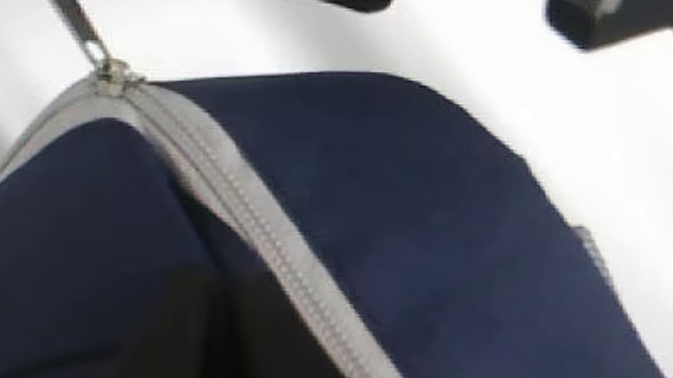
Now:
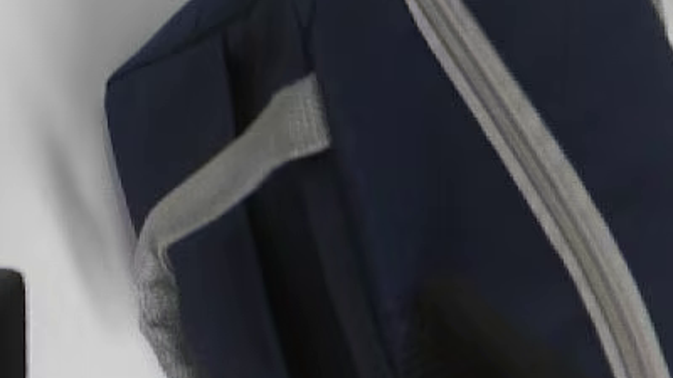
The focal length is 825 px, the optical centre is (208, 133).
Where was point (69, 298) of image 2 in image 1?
out of view
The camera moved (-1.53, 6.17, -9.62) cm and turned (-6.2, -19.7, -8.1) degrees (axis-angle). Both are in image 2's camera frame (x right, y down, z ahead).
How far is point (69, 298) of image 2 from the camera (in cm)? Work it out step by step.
Same point in image 1: out of view, so can't triangulate
Depth ≈ 38.9 cm
